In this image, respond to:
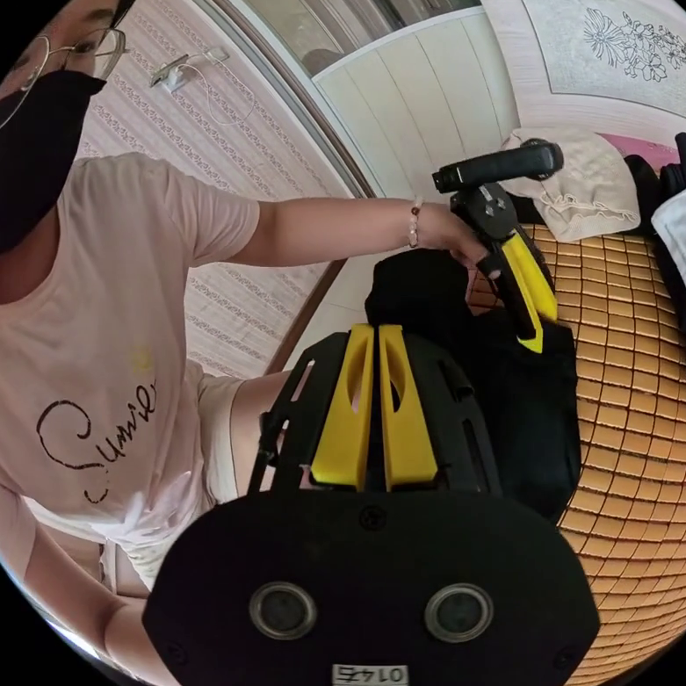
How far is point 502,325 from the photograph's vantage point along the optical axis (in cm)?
22.8

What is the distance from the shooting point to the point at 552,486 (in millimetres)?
147

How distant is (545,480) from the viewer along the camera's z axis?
152 mm

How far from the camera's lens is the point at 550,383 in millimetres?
180
